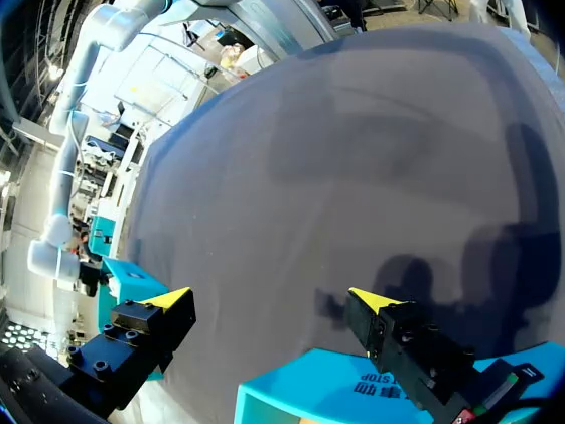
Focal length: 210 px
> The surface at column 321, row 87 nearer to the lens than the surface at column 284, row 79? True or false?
True.
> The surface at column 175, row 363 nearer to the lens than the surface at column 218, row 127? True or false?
True.
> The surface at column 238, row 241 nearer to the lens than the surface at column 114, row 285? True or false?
True.
